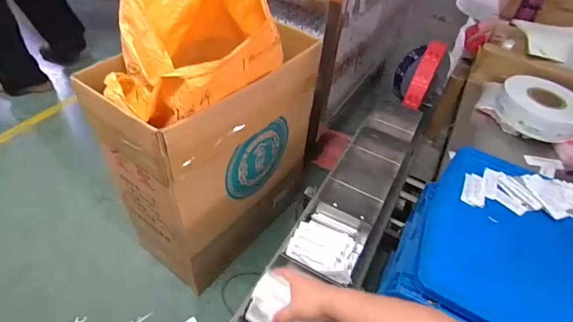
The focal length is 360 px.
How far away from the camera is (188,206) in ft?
2.379

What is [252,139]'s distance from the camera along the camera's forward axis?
80.2 cm

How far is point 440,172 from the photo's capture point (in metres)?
0.862

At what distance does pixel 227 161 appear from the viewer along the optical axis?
763 millimetres

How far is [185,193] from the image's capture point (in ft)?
2.295

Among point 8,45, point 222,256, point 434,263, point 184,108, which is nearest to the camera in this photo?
point 184,108

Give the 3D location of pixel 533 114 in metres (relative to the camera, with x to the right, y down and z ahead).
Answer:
(0.672, -0.126, 0.968)

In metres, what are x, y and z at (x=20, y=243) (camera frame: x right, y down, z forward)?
(-0.779, 0.241, 1.042)

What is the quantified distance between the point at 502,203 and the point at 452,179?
10.9 cm

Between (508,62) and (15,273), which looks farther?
(508,62)

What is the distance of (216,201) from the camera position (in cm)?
79.3

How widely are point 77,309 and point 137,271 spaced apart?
0.163 m

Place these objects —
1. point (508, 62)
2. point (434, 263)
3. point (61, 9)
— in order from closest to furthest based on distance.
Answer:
point (434, 263), point (508, 62), point (61, 9)

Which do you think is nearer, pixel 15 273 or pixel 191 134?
pixel 191 134

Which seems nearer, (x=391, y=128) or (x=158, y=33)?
(x=158, y=33)

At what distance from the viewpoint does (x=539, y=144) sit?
3.288 feet

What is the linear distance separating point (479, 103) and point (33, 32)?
2012 mm

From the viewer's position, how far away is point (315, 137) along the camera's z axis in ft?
4.112

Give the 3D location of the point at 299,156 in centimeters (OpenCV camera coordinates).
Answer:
(3.9, -1.3, 107.3)

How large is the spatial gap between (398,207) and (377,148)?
19.0cm

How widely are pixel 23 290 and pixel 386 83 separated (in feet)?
6.099

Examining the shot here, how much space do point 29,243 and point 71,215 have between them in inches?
5.21

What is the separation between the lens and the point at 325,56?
3.480ft
